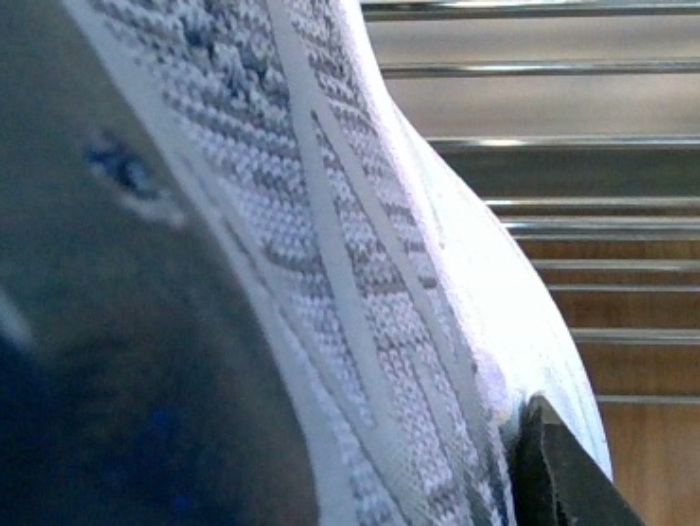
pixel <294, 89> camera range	2.9 in
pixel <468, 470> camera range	2.9 in
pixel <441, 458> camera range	2.8 in
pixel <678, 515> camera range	23.0 in
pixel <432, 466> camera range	2.7 in
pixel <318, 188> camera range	2.8 in
